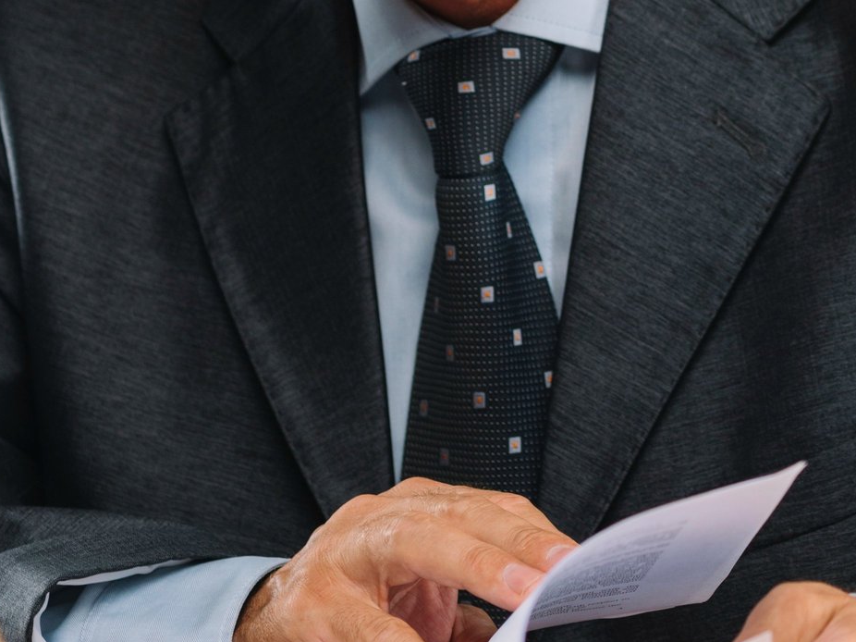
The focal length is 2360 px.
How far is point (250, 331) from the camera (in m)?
1.202
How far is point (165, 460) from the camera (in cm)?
121.2
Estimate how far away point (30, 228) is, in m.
1.227
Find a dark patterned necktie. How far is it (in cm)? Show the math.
Pixel: (482, 274)
Edges: (478, 36), (482, 487)
Size in pixels = √((482 − 478)² + (487 − 36)²) = 451 px
True size ≈ 22.2 cm
Distance from the camera = focal length × true size / size in pixels = 2360 × 22.2 / 451 = 116.2 cm
